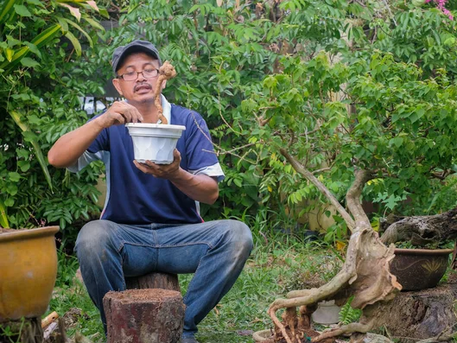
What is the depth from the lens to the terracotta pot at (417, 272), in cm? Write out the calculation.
Edges: (389, 267), (447, 267)
Actual size across the line of sight ≈ 33.8 cm
Size in the image = 447 − 389 = 58 px
Focal length ≈ 690 px
Distance from the camera = focal length × actual size / size in the image = 690 × 33.8 / 58 = 402.1 cm
